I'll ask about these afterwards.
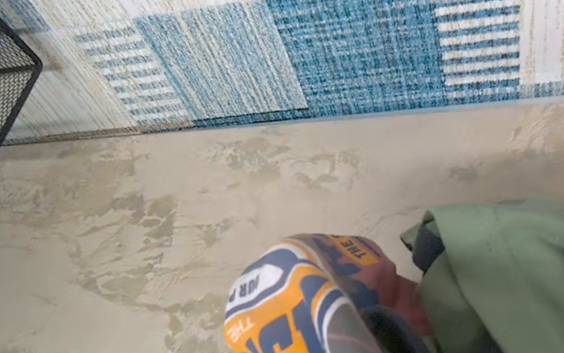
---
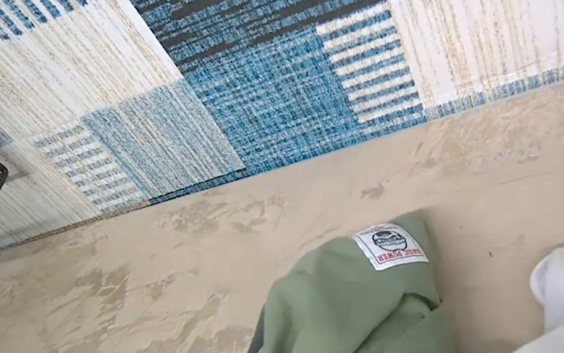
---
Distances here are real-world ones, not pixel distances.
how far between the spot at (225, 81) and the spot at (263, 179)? 3.8 inches
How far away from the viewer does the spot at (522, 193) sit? 13.5 inches
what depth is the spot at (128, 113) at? 22.1 inches
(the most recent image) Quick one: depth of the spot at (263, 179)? 20.8 inches
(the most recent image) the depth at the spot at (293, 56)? 18.9 inches
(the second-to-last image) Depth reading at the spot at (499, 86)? 16.8 inches
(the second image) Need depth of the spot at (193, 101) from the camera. 21.1 inches
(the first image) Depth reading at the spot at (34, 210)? 21.8 inches
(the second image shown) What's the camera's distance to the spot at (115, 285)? 20.9 inches
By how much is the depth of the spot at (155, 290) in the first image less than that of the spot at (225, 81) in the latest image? 3.3 inches
